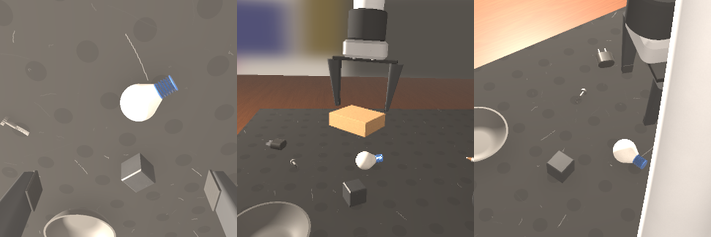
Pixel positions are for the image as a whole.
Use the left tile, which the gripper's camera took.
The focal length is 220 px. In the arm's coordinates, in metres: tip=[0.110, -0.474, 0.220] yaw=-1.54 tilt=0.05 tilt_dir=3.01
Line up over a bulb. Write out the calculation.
Bulb: pixel (145, 98)
Going straight down, the gripper lands at: (123, 82)
Offset right in the picture ≈ 0.020 m
Offset up in the picture ≈ -0.002 m
Picture right, in the arm's axes = (cos(yaw), sin(yaw)) = (cos(-1.54), sin(-1.54)) = (0.031, -1.000)
Picture up, in the arm's axes = (-sin(yaw), cos(yaw)) = (1.000, 0.031)
Move = offset right · picture right + offset up · picture up = 0.020 · (0.031, -1.000) + (-0.002) · (1.000, 0.031) = (-0.001, -0.020) m
Target = tip + move = (0.110, -0.474) + (-0.001, -0.020) = (0.109, -0.494) m
Length of the move = √((-0.001)² + (-0.020)²) = 0.02002 m
Lined up before moving (within 0.02 m)? 0.02002 ≥ 0.02, so no
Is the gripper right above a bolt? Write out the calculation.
Bolt: pixel (13, 125)
Going straight down, the gripper lands at: (123, 82)
Offset right in the picture ≈ -0.124 m
Offset up in the picture ≈ -0.049 m
Picture right, in the arm's axes = (cos(yaw), sin(yaw)) = (cos(-1.54), sin(-1.54)) = (0.031, -1.000)
Picture up, in the arm's axes = (-sin(yaw), cos(yaw)) = (1.000, 0.031)
Move = offset right · picture right + offset up · picture up = -0.124 · (0.031, -1.000) + (-0.049) · (1.000, 0.031) = (-0.053, 0.122) m
Target = tip + move = (0.110, -0.474) + (-0.053, 0.122) = (0.057, -0.352) m
Length of the move = √((-0.053)² + 0.122²) = 0.133 m
Lined up (within 0.02 m)? 0.133 ≥ 0.02, so no
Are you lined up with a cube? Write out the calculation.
Cube: pixel (138, 172)
Going straight down, the gripper lands at: (123, 82)
Offset right in the picture ≈ 0.017 m
Offset up in the picture ≈ -0.101 m
Picture right, in the arm's axes = (cos(yaw), sin(yaw)) = (cos(-1.54), sin(-1.54)) = (0.031, -1.000)
Picture up, in the arm's axes = (-sin(yaw), cos(yaw)) = (1.000, 0.031)
Move = offset right · picture right + offset up · picture up = 0.017 · (0.031, -1.000) + (-0.101) · (1.000, 0.031) = (-0.100, -0.020) m
Target = tip + move = (0.110, -0.474) + (-0.100, -0.020) = (0.010, -0.494) m
Length of the move = √((-0.100)² + (-0.020)²) = 0.102 m
Lined up (within 0.02 m)? 0.102 ≥ 0.02, so no
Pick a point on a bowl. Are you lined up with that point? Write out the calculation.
Bowl: pixel (79, 224)
Going straight down, the gripper lands at: (123, 82)
Offset right in the picture ≈ -0.073 m
Offset up in the picture ≈ -0.253 m
Picture right, in the arm's axes = (cos(yaw), sin(yaw)) = (cos(-1.54), sin(-1.54)) = (0.031, -1.000)
Picture up, in the arm's axes = (-sin(yaw), cos(yaw)) = (1.000, 0.031)
Move = offset right · picture right + offset up · picture up = -0.073 · (0.031, -1.000) + (-0.253) · (1.000, 0.031) = (-0.255, 0.065) m
Target = tip + move = (0.110, -0.474) + (-0.255, 0.065) = (-0.145, -0.409) m
Length of the move = √((-0.255)² + 0.065²) = 0.263 m
Lined up (within 0.02 m)? 0.263 ≥ 0.02, so no
